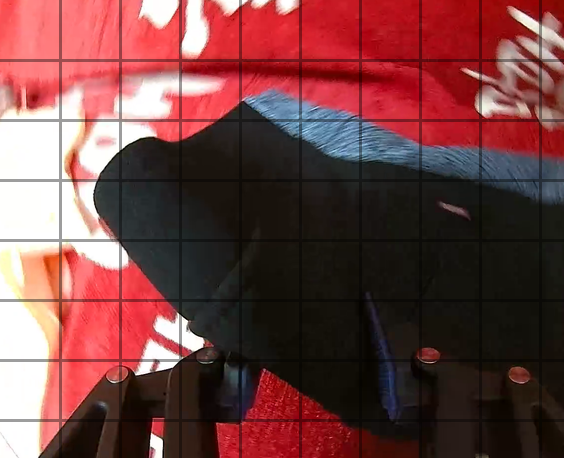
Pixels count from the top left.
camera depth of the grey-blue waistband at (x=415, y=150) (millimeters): 152
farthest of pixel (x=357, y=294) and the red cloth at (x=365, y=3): red cloth at (x=365, y=3)
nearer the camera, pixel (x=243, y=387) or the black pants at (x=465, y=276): pixel (x=243, y=387)
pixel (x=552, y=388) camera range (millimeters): 91
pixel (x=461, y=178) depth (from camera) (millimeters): 153
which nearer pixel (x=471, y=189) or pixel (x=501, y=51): pixel (x=471, y=189)
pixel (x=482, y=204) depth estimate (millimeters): 147
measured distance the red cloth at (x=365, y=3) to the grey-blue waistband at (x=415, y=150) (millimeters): 153
